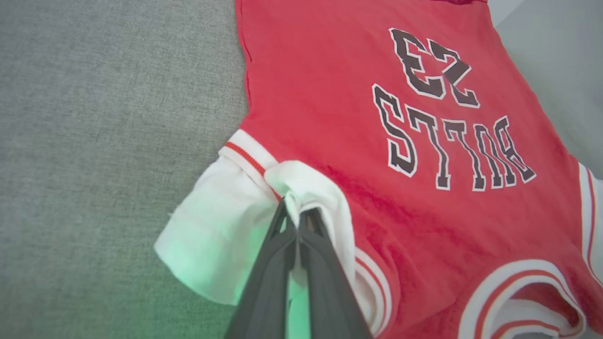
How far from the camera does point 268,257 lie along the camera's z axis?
6.9 cm

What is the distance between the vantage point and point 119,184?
107mm

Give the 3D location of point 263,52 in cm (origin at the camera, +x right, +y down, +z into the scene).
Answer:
(-2.5, -8.4, 15.3)

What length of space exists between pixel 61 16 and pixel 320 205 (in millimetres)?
184

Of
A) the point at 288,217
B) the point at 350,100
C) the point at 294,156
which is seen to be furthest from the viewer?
the point at 350,100

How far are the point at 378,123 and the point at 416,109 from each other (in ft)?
0.15

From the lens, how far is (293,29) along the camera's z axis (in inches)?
6.60

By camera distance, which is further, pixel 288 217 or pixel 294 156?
pixel 294 156

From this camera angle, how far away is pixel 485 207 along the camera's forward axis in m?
0.17

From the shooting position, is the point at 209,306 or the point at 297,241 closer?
the point at 297,241

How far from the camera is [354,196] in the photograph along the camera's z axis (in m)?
0.14

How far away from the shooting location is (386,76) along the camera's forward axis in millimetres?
179

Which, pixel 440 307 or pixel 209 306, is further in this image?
pixel 440 307

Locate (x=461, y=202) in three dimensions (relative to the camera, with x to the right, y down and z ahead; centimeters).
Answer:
(11.3, 1.7, 16.0)

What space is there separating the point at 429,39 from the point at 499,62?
11.3 cm

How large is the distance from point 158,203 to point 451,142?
0.20 meters

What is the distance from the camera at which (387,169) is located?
0.479ft

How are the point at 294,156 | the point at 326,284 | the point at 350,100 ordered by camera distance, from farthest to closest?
the point at 350,100, the point at 294,156, the point at 326,284

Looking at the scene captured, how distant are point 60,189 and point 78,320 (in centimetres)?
5.8

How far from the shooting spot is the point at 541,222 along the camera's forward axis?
0.19 m

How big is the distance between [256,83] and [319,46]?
62 millimetres

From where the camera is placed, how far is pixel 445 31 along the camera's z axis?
0.25 meters

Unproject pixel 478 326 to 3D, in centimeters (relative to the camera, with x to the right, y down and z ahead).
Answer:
(9.6, 8.0, 11.9)
